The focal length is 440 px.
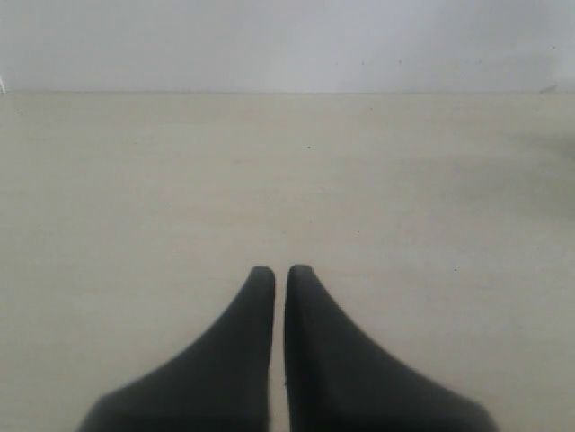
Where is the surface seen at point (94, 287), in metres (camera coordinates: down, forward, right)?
(0.072, 0.351, -0.150)

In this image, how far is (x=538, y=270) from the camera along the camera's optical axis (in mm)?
351

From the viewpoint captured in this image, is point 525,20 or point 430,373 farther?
point 525,20

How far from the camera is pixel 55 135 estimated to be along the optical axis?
57.3cm

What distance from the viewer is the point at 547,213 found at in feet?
1.343

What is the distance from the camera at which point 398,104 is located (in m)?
0.624

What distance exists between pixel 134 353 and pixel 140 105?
1.416ft

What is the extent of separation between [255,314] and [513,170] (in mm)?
460

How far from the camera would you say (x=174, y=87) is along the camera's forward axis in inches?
26.85

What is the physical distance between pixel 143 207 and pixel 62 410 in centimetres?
20.7

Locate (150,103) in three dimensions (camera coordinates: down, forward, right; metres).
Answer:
(-0.134, 0.647, -0.197)

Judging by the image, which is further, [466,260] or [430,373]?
[466,260]

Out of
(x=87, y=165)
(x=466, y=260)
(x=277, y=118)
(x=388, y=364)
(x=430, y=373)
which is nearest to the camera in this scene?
(x=388, y=364)

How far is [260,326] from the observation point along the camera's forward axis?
8.3cm

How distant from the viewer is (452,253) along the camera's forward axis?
14.59 inches

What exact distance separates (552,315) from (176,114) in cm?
49.4

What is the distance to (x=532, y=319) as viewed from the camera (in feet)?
1.022

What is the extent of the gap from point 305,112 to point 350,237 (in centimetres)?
27.0

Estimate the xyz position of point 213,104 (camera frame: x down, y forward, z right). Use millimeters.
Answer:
(-132, 642, -105)

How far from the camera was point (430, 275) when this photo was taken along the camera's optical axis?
350mm

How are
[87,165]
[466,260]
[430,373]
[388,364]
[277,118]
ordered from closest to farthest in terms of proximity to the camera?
[388,364], [430,373], [466,260], [87,165], [277,118]

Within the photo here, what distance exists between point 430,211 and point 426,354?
0.529 feet

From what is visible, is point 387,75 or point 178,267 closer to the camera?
point 178,267
